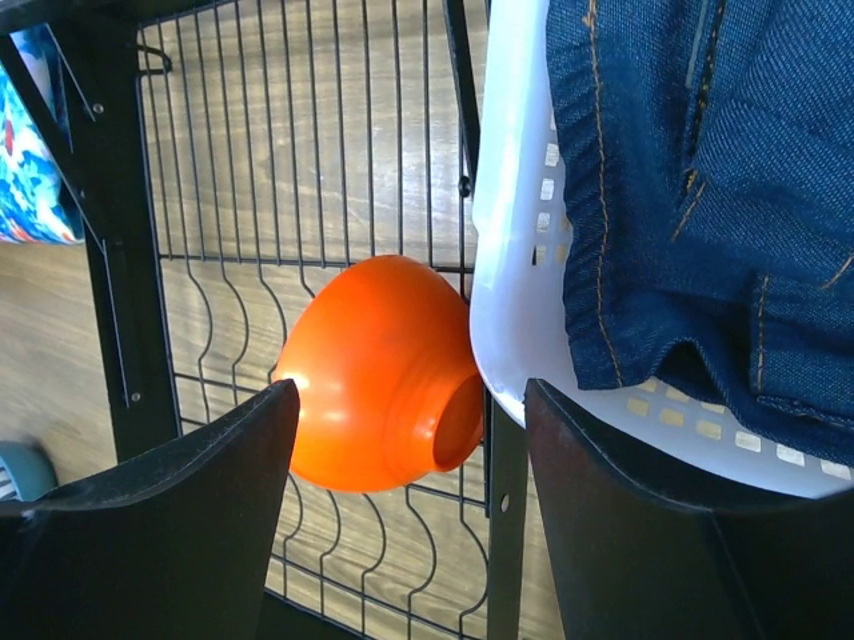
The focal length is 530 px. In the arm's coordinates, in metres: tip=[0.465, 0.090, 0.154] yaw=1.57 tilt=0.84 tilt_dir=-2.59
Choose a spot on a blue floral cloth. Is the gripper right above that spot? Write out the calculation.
Blue floral cloth: pixel (36, 212)
Going straight down, the gripper lands at: (553, 319)
Error right in the image ≈ -0.388 m
Error up in the image ≈ 0.060 m
Image right, in the arm's axes = (cos(yaw), sin(yaw)) = (cos(1.57), sin(1.57)) = (0.001, 1.000)
Image up, in the arm's axes = (-sin(yaw), cos(yaw)) = (-1.000, 0.001)
Move = error right · image right + error up · image up = -0.388 · (0.001, 1.000) + 0.060 · (-1.000, 0.001) = (-0.060, -0.388) m
New position = tip + move = (0.465, 0.090) + (-0.060, -0.388) = (0.405, -0.298) m
Length of the move = √((-0.060)² + (-0.388)²) = 0.393 m
Lined up (within 0.02 m)? 0.393 ≥ 0.02, so no
